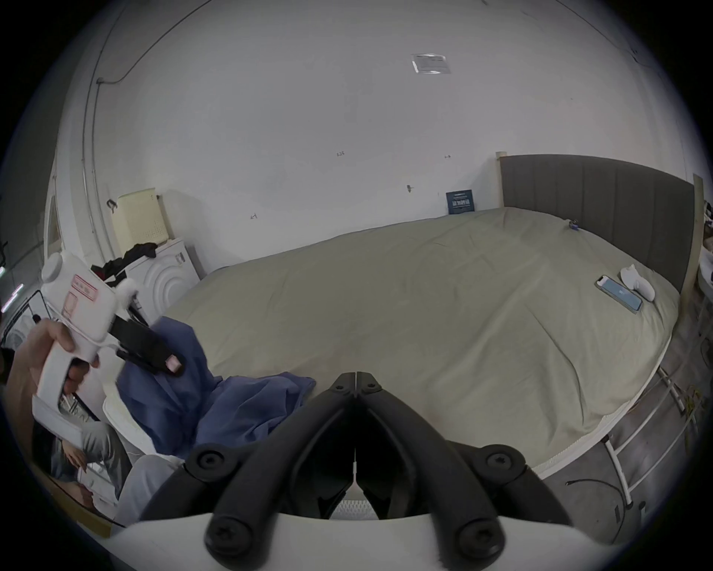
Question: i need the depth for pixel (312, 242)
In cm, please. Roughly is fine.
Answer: roughly 129 cm

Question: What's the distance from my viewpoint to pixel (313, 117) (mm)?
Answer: roughly 936 mm

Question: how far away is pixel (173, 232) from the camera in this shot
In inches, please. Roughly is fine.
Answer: roughly 50 in

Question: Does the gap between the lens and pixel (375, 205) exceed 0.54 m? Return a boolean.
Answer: true

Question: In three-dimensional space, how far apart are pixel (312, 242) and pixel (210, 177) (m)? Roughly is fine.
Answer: roughly 0.88 m

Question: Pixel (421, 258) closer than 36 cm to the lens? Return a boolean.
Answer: false

